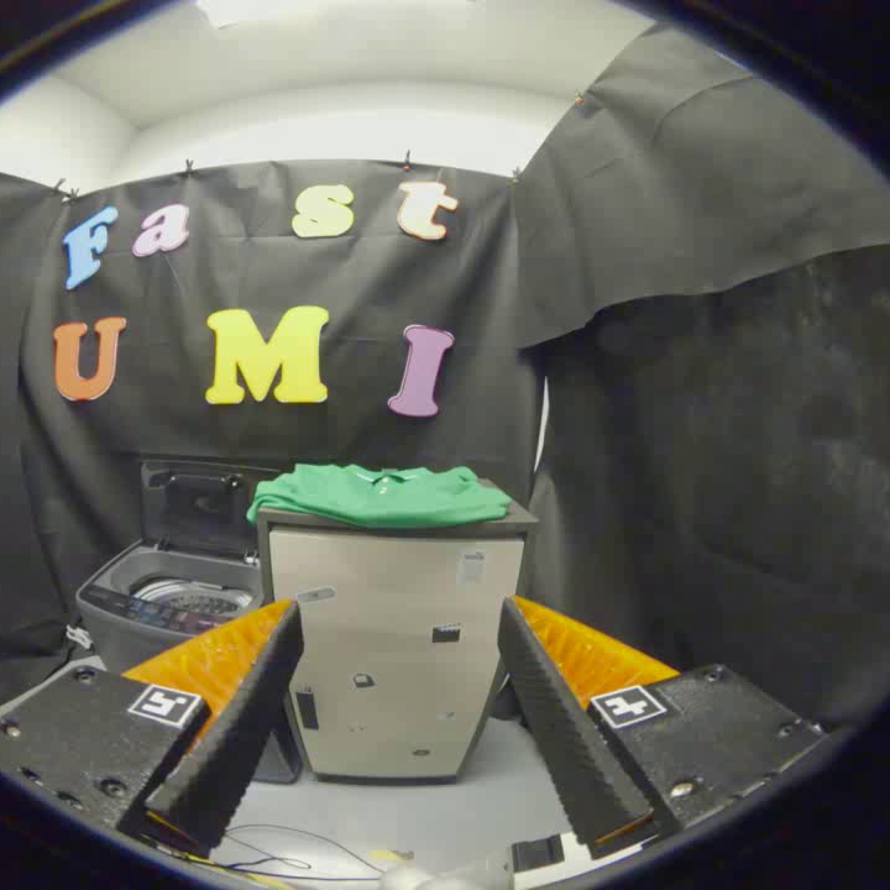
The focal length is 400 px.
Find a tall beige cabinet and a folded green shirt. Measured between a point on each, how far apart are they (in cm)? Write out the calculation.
Tall beige cabinet: at (391, 655), depth: about 54.3 cm
Folded green shirt: at (378, 495), depth: about 58.7 cm
Difference across the image: about 29.3 cm
Depth difference = 58.7 - 54.3 = 4.4 cm
Total distance = sqrt(difference across the image^2 + depth difference^2) = sqrt(29.3^2 + 4.4^2) = 29.6 cm
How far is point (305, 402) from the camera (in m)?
1.107
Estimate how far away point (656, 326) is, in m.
0.629
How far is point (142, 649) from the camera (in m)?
0.495
